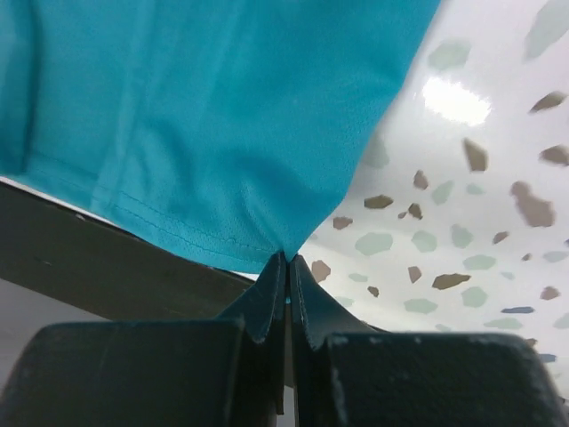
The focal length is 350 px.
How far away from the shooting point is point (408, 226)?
0.18m

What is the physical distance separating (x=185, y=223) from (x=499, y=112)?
160 millimetres

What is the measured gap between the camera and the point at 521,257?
6.99 inches

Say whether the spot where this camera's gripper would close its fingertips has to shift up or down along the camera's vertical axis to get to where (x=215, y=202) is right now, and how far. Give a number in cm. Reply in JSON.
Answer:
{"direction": "up", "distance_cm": 2.7}

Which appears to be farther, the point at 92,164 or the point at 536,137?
the point at 92,164

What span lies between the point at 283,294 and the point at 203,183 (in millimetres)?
104

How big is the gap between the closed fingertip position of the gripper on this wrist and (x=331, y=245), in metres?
0.06

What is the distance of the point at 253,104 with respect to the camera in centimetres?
15.8

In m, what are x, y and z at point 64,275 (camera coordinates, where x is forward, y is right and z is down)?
(0.266, -0.174, 0.043)

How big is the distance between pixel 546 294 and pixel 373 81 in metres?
0.15

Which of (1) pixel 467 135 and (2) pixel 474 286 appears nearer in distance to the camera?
(1) pixel 467 135

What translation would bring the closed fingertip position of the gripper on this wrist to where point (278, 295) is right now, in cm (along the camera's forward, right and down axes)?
(-5.3, -0.2, 0.3)

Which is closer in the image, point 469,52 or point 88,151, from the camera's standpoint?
point 469,52

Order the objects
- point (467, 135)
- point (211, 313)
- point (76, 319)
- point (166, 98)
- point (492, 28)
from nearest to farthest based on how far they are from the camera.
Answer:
point (492, 28) → point (467, 135) → point (166, 98) → point (211, 313) → point (76, 319)

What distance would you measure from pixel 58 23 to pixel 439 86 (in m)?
0.17

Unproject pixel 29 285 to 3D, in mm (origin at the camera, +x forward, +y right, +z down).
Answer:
(286, -217, 55)

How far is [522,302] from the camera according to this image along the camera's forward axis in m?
0.20

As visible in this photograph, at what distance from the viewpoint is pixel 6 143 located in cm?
19.1

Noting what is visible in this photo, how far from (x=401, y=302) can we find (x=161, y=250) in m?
0.15

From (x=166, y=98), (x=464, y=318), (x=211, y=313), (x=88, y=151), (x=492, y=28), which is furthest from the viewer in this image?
(x=211, y=313)

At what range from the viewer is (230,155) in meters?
0.17

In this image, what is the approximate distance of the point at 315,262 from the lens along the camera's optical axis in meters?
0.21

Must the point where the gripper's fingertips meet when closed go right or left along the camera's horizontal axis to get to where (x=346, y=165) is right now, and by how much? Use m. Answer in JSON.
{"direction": "right", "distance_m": 0.027}

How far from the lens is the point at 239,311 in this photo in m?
0.09

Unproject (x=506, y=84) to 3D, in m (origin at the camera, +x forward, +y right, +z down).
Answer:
(0.129, 0.080, -0.051)

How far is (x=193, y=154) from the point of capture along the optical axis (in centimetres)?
17.9

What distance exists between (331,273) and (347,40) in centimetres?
13.0
